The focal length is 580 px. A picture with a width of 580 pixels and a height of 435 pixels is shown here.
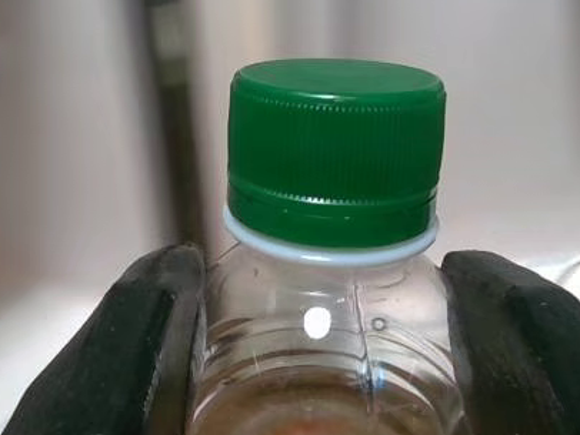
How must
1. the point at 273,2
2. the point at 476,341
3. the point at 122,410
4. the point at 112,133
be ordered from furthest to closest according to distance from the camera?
1. the point at 112,133
2. the point at 273,2
3. the point at 476,341
4. the point at 122,410

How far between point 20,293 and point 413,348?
386mm

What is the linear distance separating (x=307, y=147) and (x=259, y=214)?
1.3cm

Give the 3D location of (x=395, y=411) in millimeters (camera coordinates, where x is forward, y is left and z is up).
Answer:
(88, -16, -29)

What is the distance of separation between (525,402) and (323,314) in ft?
0.093

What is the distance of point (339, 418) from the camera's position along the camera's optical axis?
90 millimetres

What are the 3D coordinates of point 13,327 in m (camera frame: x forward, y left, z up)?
(0.383, 0.183, -0.073)

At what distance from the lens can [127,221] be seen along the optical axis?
370 mm

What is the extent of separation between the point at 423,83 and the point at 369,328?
0.035m

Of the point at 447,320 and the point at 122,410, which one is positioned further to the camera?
the point at 447,320

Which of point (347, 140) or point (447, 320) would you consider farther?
point (447, 320)

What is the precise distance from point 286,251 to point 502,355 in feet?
0.101

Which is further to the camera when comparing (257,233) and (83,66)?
(83,66)

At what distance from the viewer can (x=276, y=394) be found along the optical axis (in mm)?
90

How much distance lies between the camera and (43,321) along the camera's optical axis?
0.387 meters

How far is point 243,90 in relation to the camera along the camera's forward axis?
73 mm

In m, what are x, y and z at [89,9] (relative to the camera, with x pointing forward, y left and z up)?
(0.305, 0.107, 0.111)

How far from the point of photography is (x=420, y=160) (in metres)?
0.073

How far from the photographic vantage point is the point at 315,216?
0.074m

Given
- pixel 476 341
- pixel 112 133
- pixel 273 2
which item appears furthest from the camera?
pixel 112 133

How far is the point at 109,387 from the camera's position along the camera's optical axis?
0.204 ft

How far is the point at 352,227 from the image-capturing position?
7.5 centimetres

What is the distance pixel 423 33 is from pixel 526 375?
235mm
